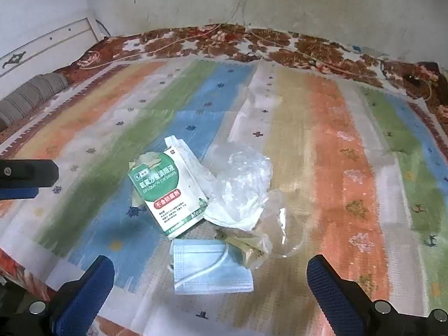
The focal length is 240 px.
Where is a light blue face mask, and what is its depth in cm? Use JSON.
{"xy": [205, 266], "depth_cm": 26.2}
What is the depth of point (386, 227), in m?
0.302
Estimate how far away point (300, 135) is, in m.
0.454
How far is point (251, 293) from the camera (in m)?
0.252
